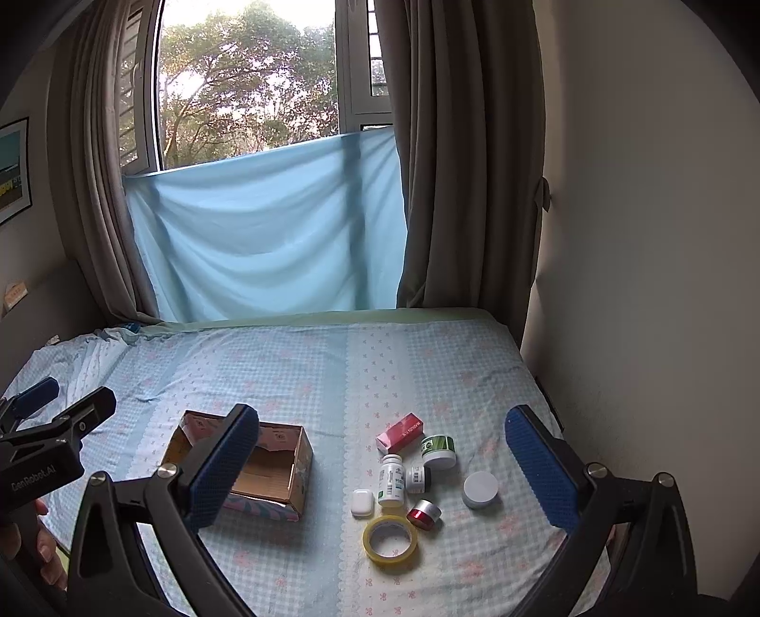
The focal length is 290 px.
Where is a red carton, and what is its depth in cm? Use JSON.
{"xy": [407, 429], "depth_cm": 60.5}
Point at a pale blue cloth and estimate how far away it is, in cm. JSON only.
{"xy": [302, 228], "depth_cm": 108.5}
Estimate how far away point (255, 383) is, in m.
0.776
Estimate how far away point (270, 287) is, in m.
1.222
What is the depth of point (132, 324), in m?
0.997
